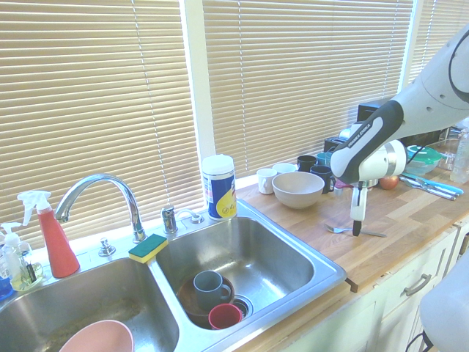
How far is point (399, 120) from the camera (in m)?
0.517
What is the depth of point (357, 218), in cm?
77.3
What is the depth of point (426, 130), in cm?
51.7
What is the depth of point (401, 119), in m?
0.516
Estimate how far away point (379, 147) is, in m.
0.580
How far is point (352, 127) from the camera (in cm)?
76.2
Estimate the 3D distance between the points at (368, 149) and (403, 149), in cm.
14.4
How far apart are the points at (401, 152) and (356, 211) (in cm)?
19.1
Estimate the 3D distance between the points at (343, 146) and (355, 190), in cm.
17.8
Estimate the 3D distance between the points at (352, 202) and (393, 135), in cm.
26.9
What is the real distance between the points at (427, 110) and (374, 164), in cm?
19.6
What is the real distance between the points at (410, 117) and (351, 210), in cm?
33.1
